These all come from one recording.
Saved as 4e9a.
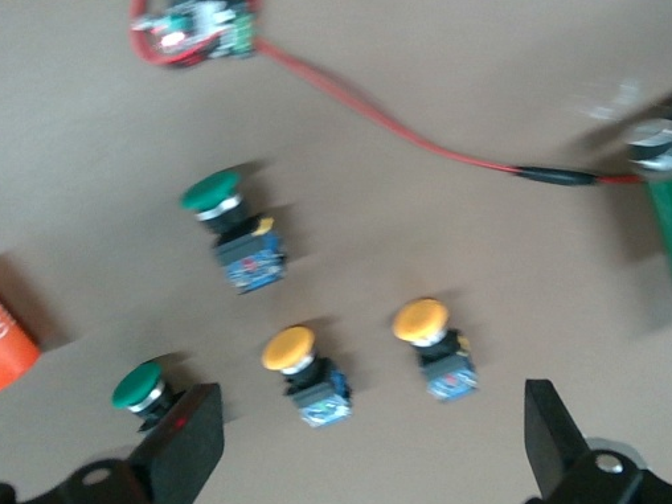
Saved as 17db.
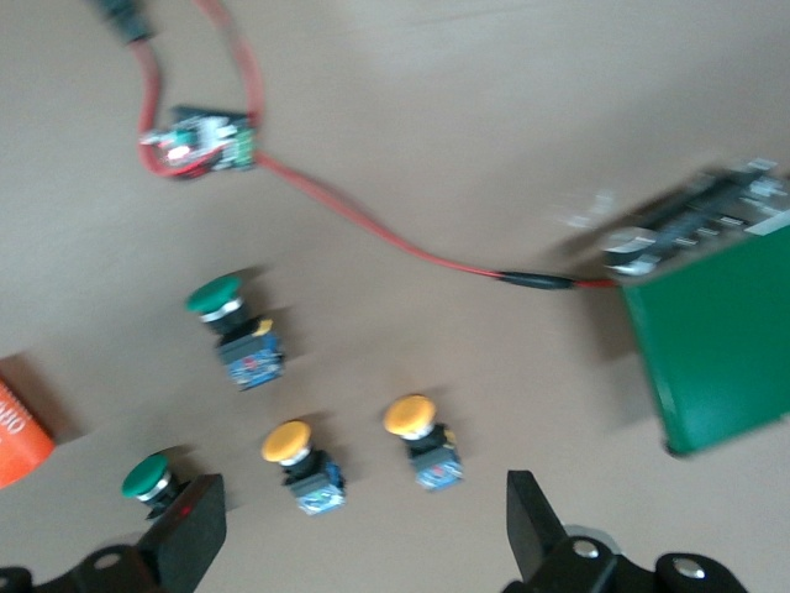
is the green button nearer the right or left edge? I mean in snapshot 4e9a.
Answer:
left
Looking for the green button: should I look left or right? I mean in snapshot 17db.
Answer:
left
